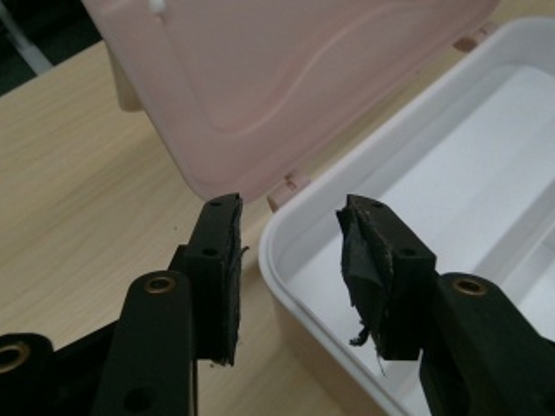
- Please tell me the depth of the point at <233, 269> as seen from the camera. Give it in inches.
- 3.3 in from the camera.
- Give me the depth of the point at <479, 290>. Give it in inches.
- The camera is 2.8 in from the point at <479, 290>.
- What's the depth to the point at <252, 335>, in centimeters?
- About 25.9 cm from the camera.
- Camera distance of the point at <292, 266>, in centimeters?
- The camera is 17.4 cm from the point at <292, 266>.
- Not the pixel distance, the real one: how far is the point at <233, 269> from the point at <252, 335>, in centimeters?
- They're about 19.1 cm apart.
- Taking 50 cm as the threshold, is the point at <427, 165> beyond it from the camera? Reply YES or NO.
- NO.
